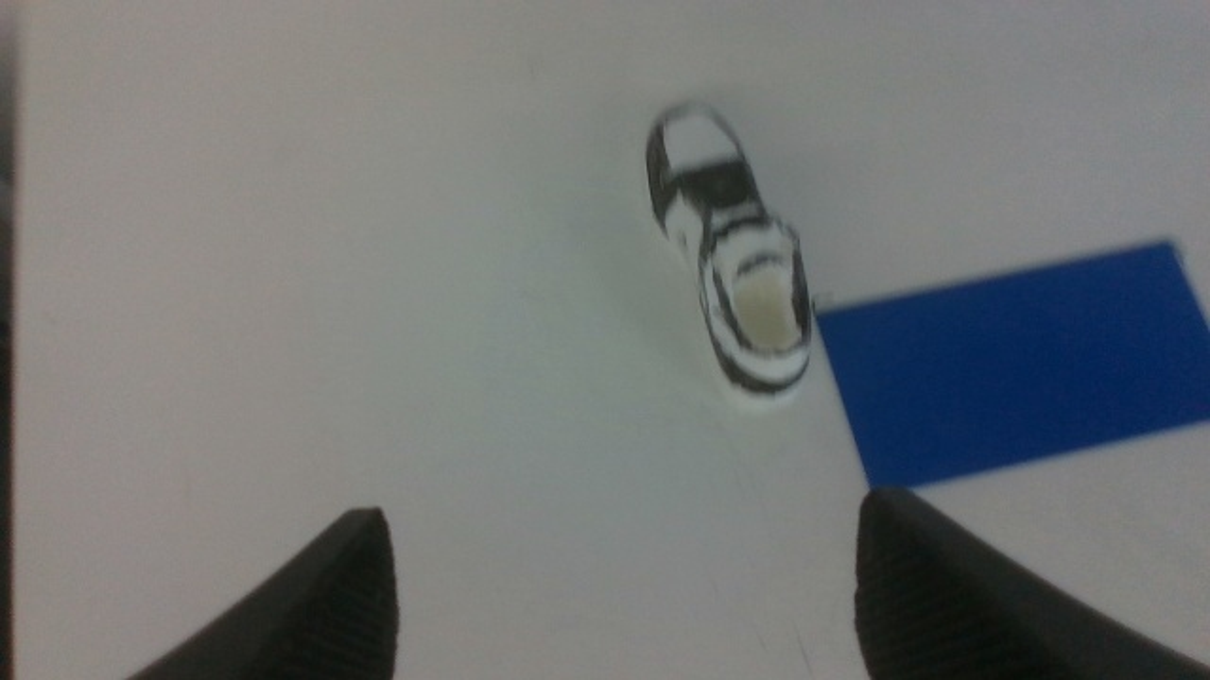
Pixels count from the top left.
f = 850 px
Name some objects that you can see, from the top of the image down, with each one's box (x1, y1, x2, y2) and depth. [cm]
- black and white shoe: [647, 104, 811, 400], 39.9 cm
- blue rectangular mat: [819, 242, 1210, 485], 43.0 cm

